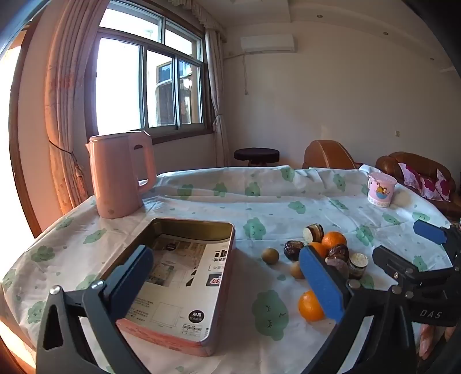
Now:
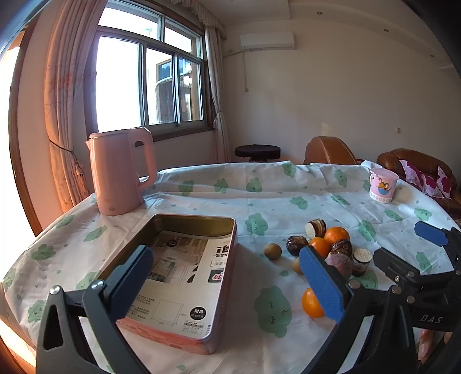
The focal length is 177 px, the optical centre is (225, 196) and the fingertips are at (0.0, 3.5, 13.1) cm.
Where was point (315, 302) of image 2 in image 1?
[312, 305]
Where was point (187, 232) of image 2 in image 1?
[186, 236]
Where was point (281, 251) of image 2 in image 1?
[279, 256]
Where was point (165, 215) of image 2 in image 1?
[164, 219]
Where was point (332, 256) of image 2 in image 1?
[330, 260]
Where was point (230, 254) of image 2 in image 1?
[228, 258]
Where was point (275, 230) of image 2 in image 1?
[273, 235]
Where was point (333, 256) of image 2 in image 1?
[330, 260]
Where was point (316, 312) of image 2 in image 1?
[313, 315]
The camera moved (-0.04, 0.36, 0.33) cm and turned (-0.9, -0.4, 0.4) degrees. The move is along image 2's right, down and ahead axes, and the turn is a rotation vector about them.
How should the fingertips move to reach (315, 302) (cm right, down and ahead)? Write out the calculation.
In image 1: (312, 305)
Lens distortion: too large to triangulate
Depth by eye ~ 14.3 cm
Right of the camera ~ 9.4 cm
Down from the camera ~ 11.0 cm
Offset = (right, down, depth) - fingertips = (9.4, 11.0, 14.3) - (0.0, 3.5, 13.1) = (9.4, 7.5, 1.2) cm
Between the fingers? no
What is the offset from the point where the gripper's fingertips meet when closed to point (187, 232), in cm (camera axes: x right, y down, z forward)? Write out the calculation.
In image 1: (186, 236)
Lens distortion: small
With the camera's turn undone = (186, 236) rotated by (0.9, 0.4, -0.4) degrees = (188, 233)
Parallax in x = 188 - 187 = 1 px, too small to triangulate
Depth by eye ~ 31.0 cm
Right of the camera ~ -6.9 cm
Down from the camera ~ 6.5 cm
Offset = (right, down, depth) - fingertips = (-6.9, 6.5, 31.0) - (0.0, 3.5, 13.1) = (-6.9, 3.0, 17.9) cm
Between the fingers? no
